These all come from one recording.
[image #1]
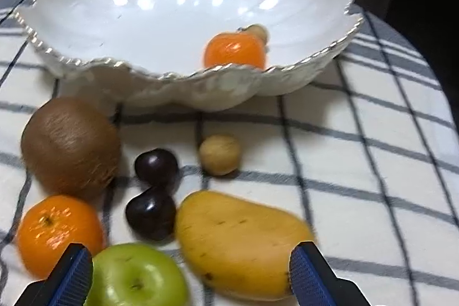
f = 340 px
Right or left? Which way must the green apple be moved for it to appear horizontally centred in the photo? right
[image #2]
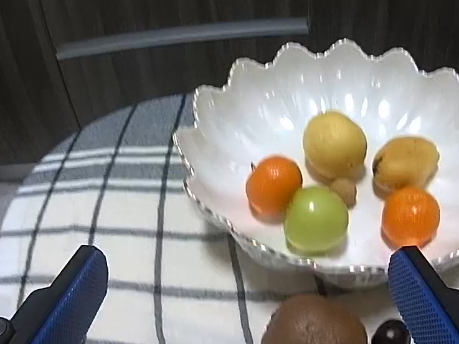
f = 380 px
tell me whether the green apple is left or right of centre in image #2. right
